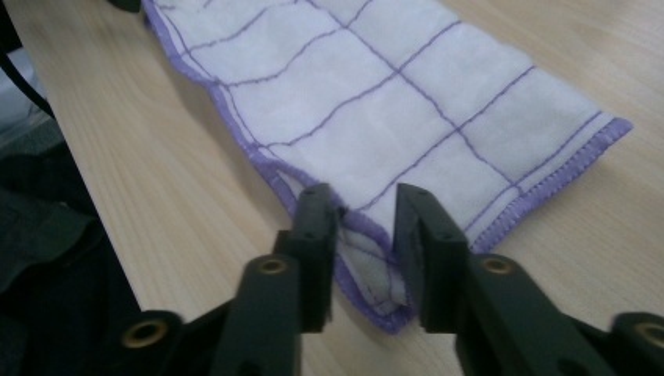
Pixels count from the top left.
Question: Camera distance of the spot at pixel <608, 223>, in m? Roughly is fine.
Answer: 0.13

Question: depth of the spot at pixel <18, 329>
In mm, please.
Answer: 224

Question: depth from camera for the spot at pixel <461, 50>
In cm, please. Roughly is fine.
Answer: 16

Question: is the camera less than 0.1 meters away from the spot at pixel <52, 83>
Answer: no

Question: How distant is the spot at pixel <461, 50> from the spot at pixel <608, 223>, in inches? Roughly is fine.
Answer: 4

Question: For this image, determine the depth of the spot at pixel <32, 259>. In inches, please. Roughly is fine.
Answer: 10

